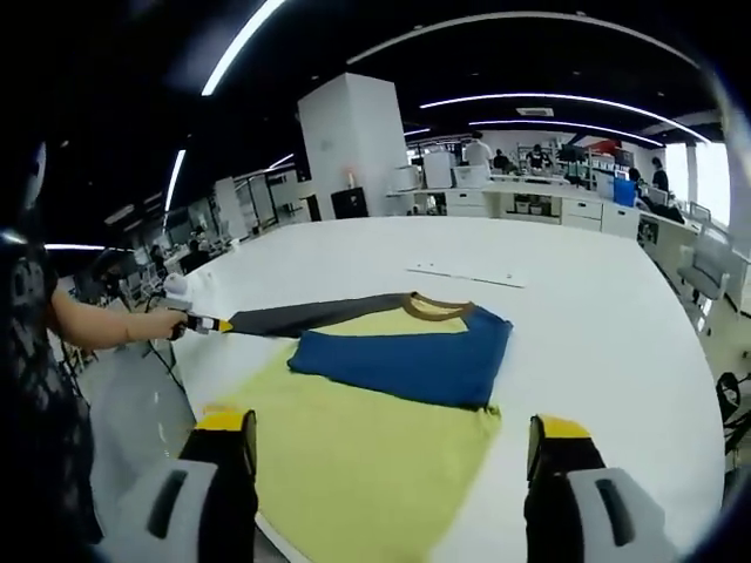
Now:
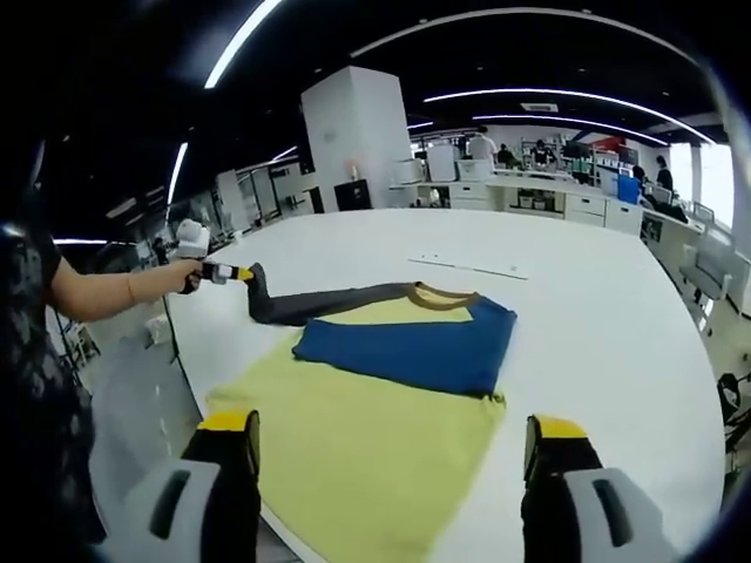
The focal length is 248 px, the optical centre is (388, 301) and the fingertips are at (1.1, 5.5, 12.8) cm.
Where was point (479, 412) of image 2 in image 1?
[474, 425]
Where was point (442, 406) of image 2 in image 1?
[437, 419]
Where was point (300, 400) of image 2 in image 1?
[296, 413]
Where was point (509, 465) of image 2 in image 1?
[506, 473]
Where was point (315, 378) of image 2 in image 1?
[310, 390]
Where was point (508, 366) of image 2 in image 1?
[504, 377]
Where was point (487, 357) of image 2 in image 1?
[482, 368]
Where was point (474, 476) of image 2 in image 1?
[470, 487]
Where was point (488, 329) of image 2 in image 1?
[484, 339]
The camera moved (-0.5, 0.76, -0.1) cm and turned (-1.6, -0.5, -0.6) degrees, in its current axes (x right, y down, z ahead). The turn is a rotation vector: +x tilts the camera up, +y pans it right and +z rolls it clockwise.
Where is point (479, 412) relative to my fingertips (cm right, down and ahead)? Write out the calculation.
Same point in image 1: (474, 425)
Lens distortion: too large to triangulate
Estimated depth ≈ 24.2 cm
Right of the camera ≈ 10.1 cm
Down from the camera ≈ 12.3 cm
Offset = (right, down, depth) - fingertips = (10.1, 12.3, 24.2) - (1.1, 5.5, 12.8) = (9.0, 6.8, 11.4) cm
Between the fingers? no
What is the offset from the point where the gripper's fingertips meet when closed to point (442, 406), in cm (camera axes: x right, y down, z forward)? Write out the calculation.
Same point in image 1: (437, 419)
Lens distortion: small
Corrected for the turn = (437, 419) rotated by (1.6, 0.5, 0.6) degrees = (437, 411)
Shift in x = 437 - 442 = -5 px, too small to triangulate
Estimated depth ≈ 26.0 cm
Right of the camera ≈ 6.3 cm
Down from the camera ≈ 12.0 cm
Offset = (right, down, depth) - fingertips = (6.3, 12.0, 26.0) - (1.1, 5.5, 12.8) = (5.2, 6.5, 13.2) cm
Between the fingers? no
